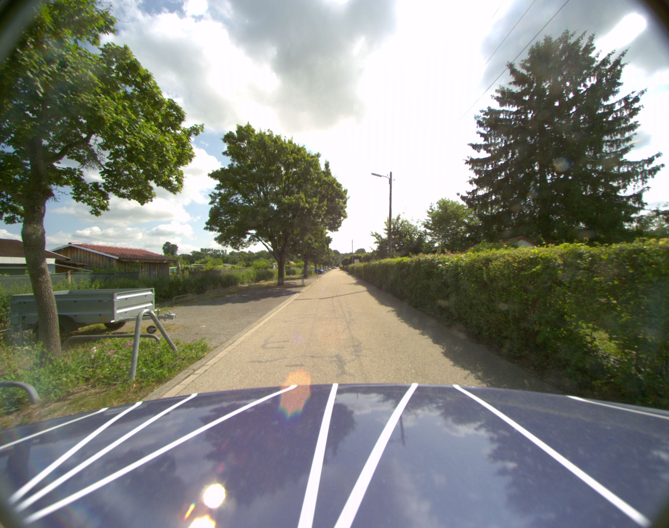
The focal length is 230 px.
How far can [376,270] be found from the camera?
1578 cm

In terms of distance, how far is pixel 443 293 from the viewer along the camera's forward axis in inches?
243

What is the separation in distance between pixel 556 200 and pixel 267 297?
19400 millimetres

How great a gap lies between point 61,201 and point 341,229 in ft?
61.0

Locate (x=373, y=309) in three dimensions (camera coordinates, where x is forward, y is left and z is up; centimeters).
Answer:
(858, -139, -155)

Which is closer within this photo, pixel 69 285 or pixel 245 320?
pixel 245 320

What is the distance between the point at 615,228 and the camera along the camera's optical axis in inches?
507

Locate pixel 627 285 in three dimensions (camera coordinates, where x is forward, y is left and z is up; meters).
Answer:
(2.36, -2.92, -0.19)

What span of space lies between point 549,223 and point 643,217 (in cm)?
443

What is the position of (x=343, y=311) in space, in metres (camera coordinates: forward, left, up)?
(8.42, -0.29, -1.60)

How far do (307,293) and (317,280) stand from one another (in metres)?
13.1

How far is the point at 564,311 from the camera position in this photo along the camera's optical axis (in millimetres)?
2705

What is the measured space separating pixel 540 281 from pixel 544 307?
1.18 feet

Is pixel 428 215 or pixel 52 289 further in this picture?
pixel 428 215

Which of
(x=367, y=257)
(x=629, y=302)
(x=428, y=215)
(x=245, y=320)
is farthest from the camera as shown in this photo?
(x=367, y=257)

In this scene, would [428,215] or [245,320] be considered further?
[428,215]

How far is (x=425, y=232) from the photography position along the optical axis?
20543 millimetres

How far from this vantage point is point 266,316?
25.9 feet

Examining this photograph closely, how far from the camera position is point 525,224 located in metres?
16.6

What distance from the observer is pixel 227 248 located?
18049 millimetres

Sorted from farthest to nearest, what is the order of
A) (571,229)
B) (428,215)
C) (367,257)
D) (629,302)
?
(367,257)
(428,215)
(571,229)
(629,302)

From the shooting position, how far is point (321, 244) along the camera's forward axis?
35713 mm

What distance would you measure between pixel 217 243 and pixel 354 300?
45.1 feet
